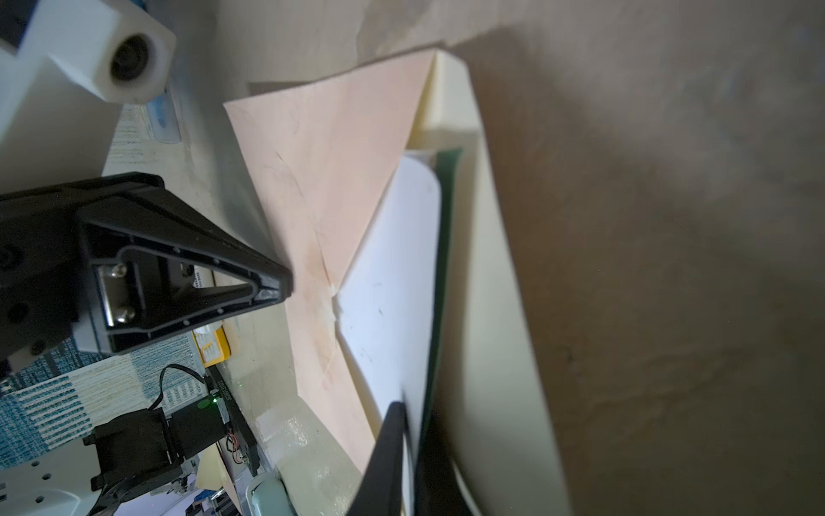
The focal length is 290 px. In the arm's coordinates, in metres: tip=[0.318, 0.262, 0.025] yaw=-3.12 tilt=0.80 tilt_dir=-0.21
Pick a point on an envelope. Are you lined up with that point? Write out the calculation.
Envelope: at (325, 135)
Spot straight below the gripper: (420, 406)
Error right in the picture ≈ -0.033 m
Error up in the picture ≈ 0.083 m
Picture right, in the arm's axes = (cos(yaw), sin(yaw)) = (cos(-3.12), sin(-3.12)) = (-1.000, -0.022)
Picture up, in the arm's axes = (-sin(yaw), cos(yaw)) = (0.022, -1.000)
Move = error right × picture right + error up × picture up = -0.033 × (-1.000, -0.022) + 0.083 × (0.022, -1.000) = (0.035, -0.082) m
Target = tip + move = (0.318, 0.262) + (0.035, -0.082) = (0.353, 0.180) m
Distance to move = √(0.035² + (-0.082)²) = 0.089 m
Lined up (within 0.02 m)? 0.089 ≥ 0.02, so no
